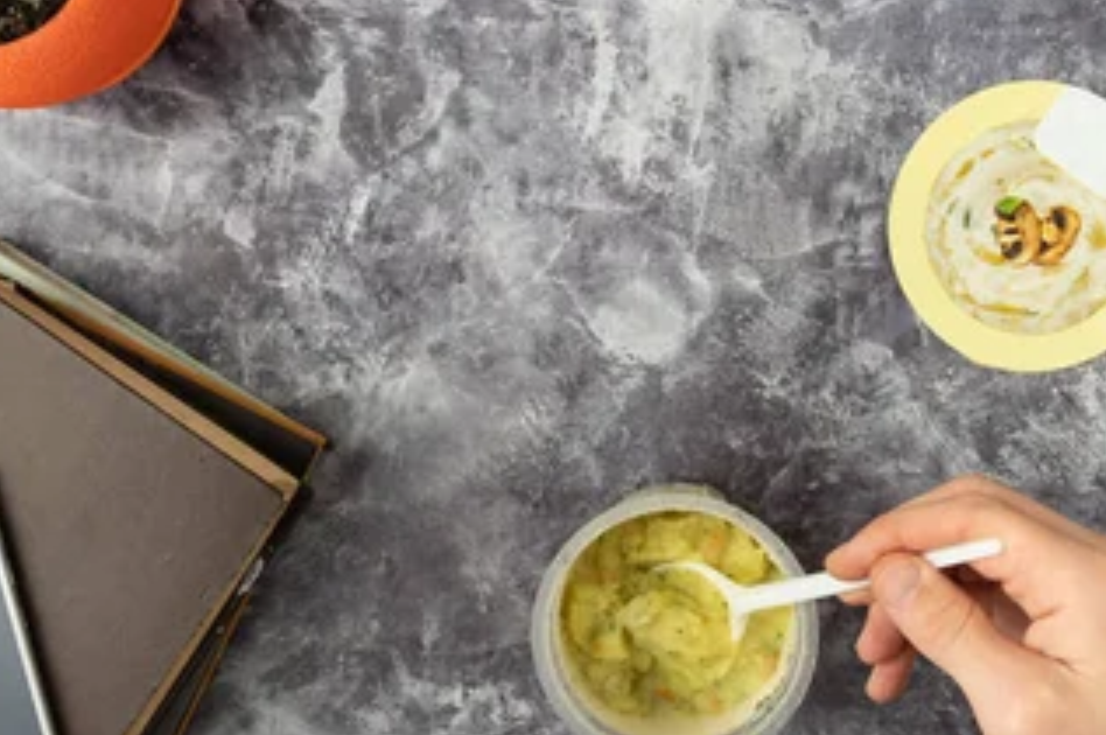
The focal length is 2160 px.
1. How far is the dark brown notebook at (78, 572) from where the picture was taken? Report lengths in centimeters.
76.1cm
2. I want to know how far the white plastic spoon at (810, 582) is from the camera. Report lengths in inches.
29.1in
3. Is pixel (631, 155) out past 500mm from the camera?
yes
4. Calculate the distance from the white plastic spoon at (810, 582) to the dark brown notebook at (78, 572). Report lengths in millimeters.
257mm
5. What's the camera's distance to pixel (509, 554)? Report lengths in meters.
0.812m
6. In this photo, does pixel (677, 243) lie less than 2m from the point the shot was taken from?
yes
